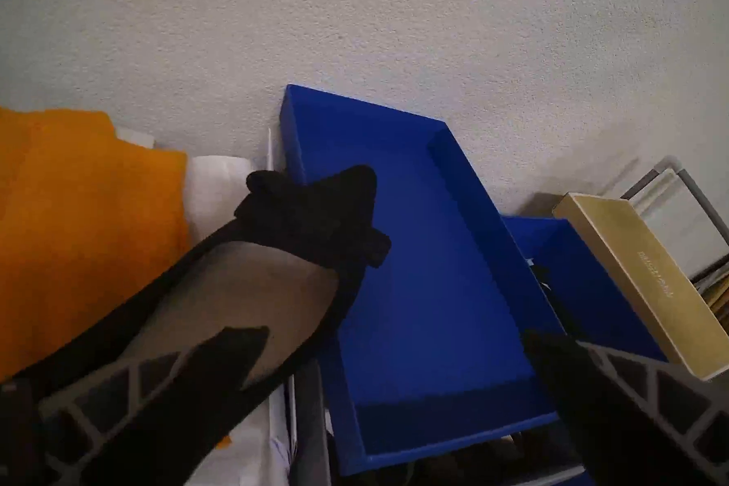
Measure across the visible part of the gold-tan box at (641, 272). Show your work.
True span ≈ 28.1 cm
Edge pixels: (580, 194), (721, 372)
Span in pixels = √((721 − 580)² + (372 − 194)²) = 227 px
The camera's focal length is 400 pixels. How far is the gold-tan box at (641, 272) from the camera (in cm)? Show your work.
Distance = focal length × true span ÷ span in pixels = 400 × 28.1 ÷ 227 = 49.5 cm
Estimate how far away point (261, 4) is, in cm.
28.1
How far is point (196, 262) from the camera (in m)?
0.18
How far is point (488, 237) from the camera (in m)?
0.35
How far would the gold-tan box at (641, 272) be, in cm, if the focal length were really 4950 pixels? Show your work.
Distance = focal length × true span ÷ span in pixels = 4950 × 28.1 ÷ 227 = 612.8 cm
